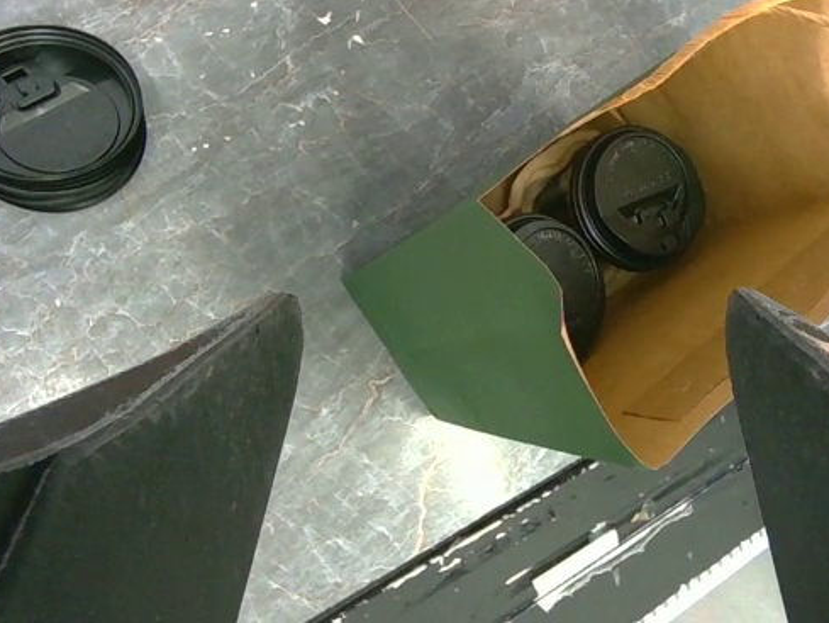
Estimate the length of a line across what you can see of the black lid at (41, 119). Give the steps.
Real span: about 10.1 cm
Edge pixels: (26, 25), (57, 211)
Apparent span = sqrt((57 - 26)^2 + (211 - 25)^2) = 189 px
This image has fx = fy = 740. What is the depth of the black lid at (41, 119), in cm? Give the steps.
Distance from the camera = focal length * real span / apparent span = 740 * 10.1 / 189 = 39.5 cm
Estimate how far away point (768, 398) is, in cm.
12.3
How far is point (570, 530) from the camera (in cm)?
50.9
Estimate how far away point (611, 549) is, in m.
0.517
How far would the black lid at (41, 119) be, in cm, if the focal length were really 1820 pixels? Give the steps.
Distance from the camera = focal length * real span / apparent span = 1820 * 10.1 / 189 = 97.3 cm
